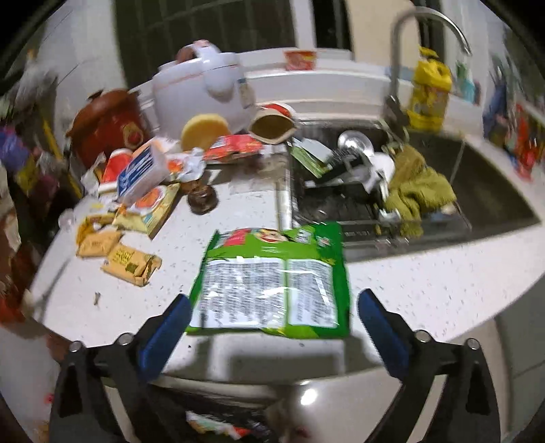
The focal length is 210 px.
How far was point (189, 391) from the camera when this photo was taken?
0.371 feet

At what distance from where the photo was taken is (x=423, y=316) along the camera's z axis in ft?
0.434

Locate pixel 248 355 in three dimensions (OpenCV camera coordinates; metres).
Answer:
(-0.019, 0.087, 0.134)

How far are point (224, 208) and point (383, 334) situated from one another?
21.8 cm

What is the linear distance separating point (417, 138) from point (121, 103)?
29.22 inches

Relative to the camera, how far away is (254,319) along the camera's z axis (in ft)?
0.434

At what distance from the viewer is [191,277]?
0.186m

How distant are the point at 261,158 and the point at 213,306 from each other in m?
0.217

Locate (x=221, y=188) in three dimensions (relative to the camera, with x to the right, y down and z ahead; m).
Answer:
(-0.074, -0.066, 0.279)

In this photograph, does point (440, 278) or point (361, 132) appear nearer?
point (440, 278)

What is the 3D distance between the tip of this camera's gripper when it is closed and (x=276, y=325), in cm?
2.2

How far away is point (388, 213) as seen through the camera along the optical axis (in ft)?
0.923

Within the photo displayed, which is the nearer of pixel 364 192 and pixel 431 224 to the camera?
pixel 431 224

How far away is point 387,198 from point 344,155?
0.131 m

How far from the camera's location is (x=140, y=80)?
17.74 inches

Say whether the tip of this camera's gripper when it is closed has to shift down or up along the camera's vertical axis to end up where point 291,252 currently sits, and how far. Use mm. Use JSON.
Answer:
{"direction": "up", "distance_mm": 24}

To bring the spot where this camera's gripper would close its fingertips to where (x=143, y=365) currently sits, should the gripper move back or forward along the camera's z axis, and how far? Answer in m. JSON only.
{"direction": "back", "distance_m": 0.075}

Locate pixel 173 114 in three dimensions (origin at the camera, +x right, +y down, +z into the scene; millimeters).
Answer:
(-184, -221, 301)

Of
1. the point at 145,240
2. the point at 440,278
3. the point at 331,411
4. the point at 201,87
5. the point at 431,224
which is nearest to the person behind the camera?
the point at 331,411

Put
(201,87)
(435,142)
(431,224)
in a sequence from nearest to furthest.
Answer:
(431,224) < (201,87) < (435,142)

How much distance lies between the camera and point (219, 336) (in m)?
0.146

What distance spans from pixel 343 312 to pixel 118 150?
1.426ft

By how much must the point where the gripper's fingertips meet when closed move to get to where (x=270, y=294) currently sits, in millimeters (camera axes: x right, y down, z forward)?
(-4, 4, 12)

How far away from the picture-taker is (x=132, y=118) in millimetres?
347

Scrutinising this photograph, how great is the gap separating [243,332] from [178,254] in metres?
0.112

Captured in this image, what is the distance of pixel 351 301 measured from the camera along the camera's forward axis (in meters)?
0.155
